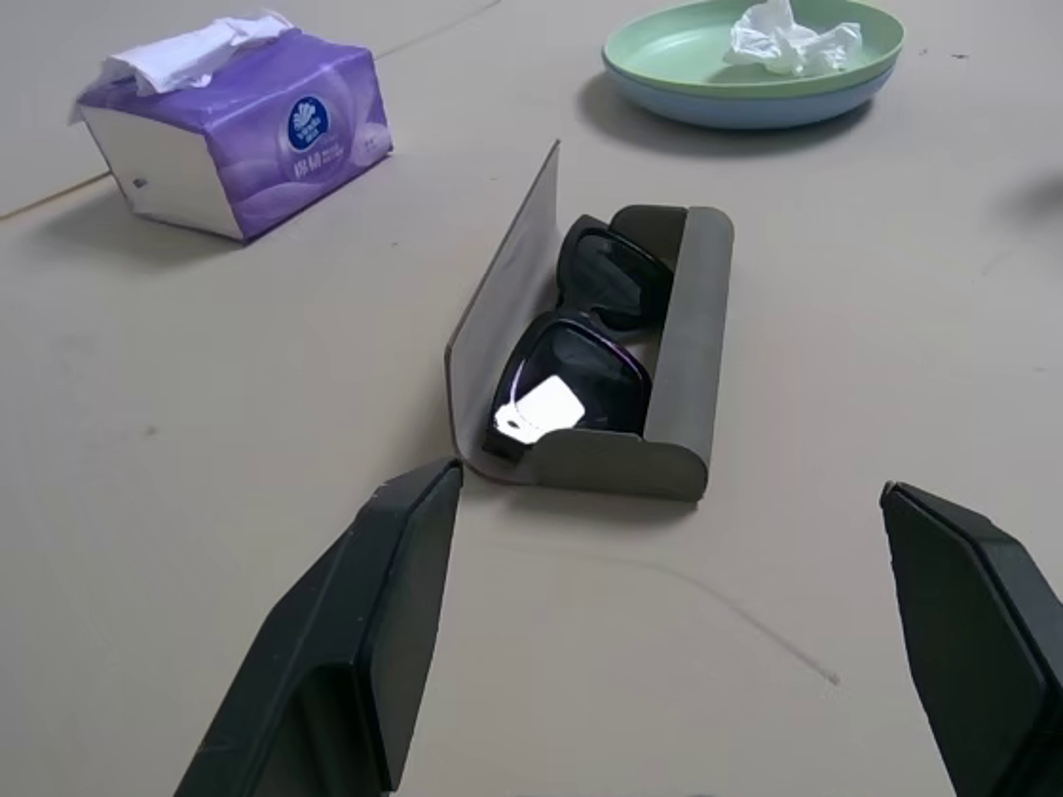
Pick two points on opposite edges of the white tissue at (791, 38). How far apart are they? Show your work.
Actual size ≈ 8.0 cm
Edge pixels: (734, 26), (855, 53)
Apparent size = √((855 − 734)² + (53 − 26)²) = 124 px
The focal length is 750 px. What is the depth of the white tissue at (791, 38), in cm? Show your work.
Depth = focal length × actual size ÷ apparent size = 750 × 8.0 ÷ 124 = 48.4 cm
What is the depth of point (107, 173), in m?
0.45
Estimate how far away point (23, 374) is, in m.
0.32
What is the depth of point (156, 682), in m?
0.22
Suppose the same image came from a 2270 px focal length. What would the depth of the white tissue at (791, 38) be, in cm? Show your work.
Depth = focal length × actual size ÷ apparent size = 2270 × 8.0 ÷ 124 = 146.5 cm
